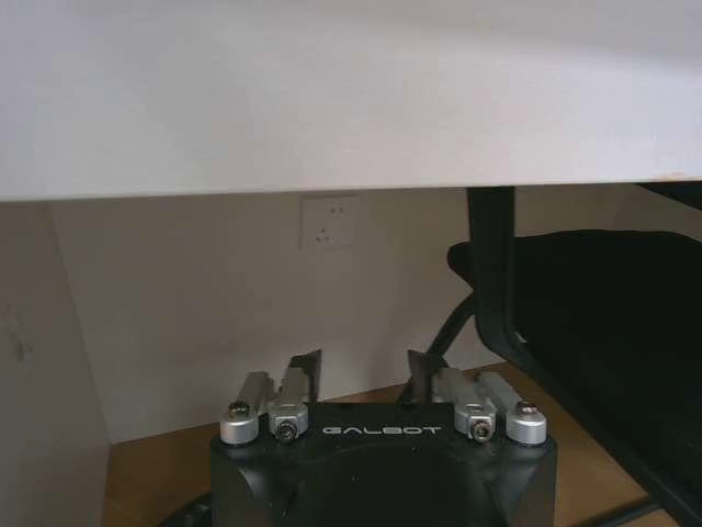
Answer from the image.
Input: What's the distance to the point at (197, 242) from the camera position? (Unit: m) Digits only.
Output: 0.611
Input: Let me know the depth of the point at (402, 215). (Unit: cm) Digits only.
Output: 73.0
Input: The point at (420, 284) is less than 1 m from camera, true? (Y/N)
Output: Y.
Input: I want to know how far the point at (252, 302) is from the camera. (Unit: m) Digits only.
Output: 0.698
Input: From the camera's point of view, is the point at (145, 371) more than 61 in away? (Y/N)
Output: N.
